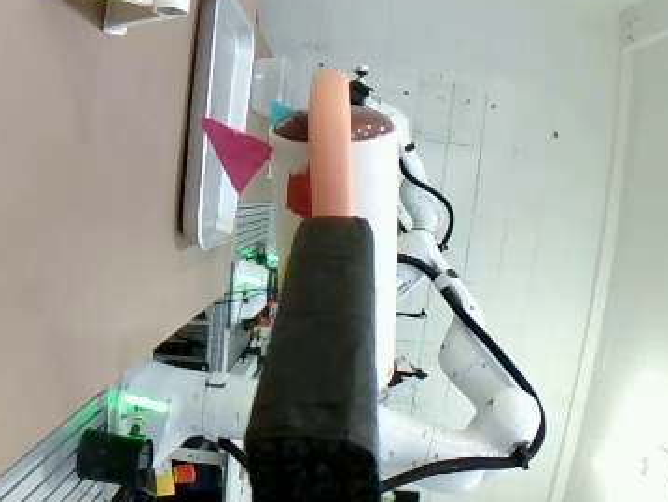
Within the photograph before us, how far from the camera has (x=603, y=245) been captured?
4.055 m

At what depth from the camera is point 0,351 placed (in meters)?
0.408

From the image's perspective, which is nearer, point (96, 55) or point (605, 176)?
point (96, 55)

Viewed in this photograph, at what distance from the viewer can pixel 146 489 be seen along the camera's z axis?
1.078 metres

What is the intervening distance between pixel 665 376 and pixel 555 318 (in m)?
1.116

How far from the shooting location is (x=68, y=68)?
47.0cm

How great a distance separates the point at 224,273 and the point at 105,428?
357 mm

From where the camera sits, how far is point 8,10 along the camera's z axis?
367mm

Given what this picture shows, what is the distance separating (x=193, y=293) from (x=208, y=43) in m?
0.367

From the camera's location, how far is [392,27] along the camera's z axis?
4067 mm

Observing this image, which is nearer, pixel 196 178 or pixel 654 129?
pixel 196 178

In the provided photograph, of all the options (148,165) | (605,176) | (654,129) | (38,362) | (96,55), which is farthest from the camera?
(605,176)

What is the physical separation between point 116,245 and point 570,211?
3847mm

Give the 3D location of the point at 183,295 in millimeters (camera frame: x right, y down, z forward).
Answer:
(-206, 60, 916)

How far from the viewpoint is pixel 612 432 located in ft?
11.520

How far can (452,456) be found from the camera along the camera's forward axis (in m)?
1.074

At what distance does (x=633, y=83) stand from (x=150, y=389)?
3762mm

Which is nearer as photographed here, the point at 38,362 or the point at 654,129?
the point at 38,362

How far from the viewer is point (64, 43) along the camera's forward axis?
45.5 cm

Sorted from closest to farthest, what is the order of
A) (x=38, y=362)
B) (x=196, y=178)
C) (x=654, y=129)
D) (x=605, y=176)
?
(x=38, y=362) → (x=196, y=178) → (x=654, y=129) → (x=605, y=176)

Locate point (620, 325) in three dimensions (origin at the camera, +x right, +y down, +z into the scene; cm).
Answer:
(167.3, 40.2, 370.1)

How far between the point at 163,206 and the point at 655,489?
115.65 inches

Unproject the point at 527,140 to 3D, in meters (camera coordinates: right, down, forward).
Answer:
(1.200, -0.694, 4.079)
